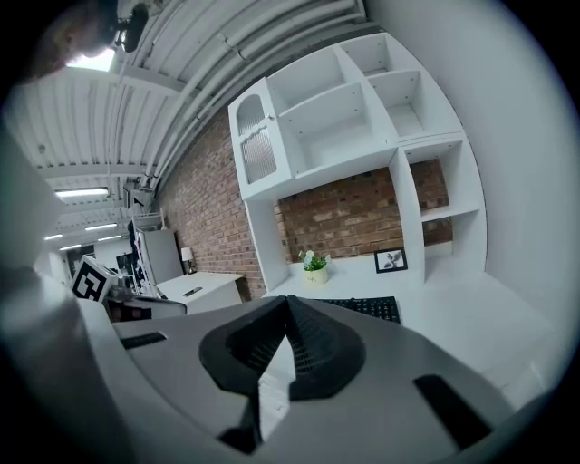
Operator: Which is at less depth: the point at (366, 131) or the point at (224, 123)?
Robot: point at (366, 131)
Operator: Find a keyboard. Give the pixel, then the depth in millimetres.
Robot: (367, 309), 341 mm
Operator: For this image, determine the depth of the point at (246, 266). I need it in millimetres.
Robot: 1179
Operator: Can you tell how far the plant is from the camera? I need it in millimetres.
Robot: 660
